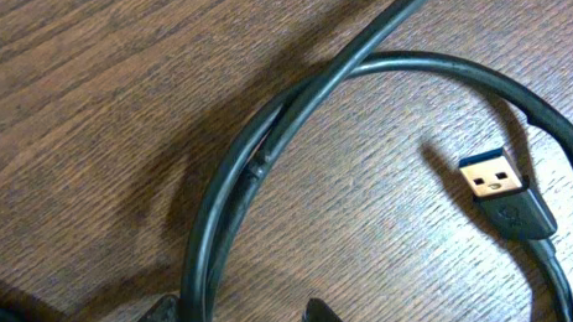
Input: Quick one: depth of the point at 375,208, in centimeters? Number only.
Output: 12.3
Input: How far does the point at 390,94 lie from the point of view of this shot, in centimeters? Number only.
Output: 12.3
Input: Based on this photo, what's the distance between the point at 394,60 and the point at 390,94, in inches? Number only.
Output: 0.5
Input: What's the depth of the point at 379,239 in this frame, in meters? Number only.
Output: 0.124
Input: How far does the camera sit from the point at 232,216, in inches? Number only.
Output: 4.1
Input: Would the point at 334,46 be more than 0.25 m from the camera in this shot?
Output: No
